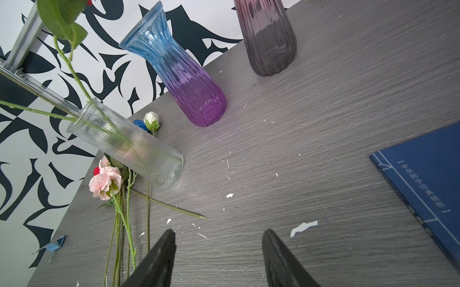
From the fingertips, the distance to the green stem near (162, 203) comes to 28.6 centimetres.
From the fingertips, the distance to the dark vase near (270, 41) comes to 33.9 centimetres.
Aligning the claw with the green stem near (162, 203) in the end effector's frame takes 12.1 centimetres to the left and 17.3 centimetres down.
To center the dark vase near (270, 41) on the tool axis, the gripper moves 10.3 centimetres to the right and 11.5 centimetres up.
